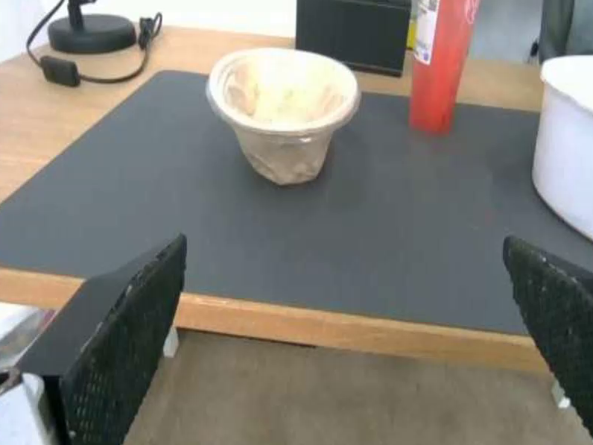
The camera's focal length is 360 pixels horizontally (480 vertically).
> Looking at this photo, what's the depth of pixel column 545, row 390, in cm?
118.4 cm
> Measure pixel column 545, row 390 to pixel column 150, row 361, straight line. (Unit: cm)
144.9 cm
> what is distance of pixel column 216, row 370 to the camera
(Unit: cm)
114.9 cm
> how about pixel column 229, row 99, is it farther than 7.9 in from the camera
yes
